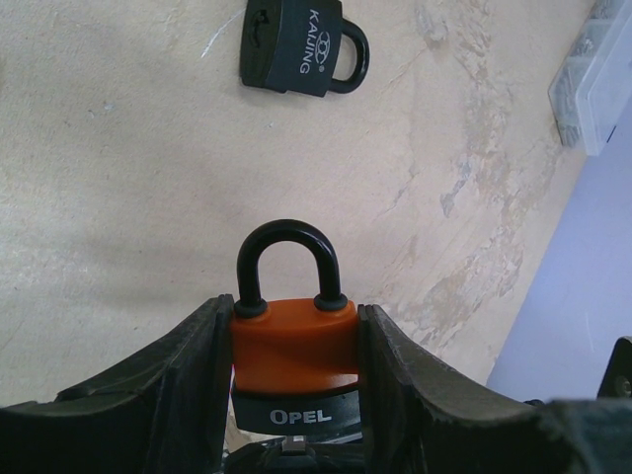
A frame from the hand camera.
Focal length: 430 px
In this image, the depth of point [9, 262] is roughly 189 millimeters.
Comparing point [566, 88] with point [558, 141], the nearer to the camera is point [566, 88].
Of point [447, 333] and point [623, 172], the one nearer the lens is point [447, 333].
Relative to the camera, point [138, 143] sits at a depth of 209 millimeters.
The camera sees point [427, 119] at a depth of 355 millimeters.
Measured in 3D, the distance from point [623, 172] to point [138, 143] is 739 millimeters.
